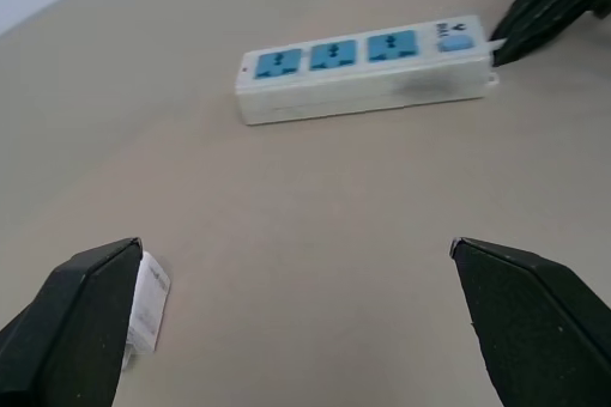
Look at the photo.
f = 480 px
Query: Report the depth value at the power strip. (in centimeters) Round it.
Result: 30 cm
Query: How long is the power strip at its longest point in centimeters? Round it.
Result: 16 cm
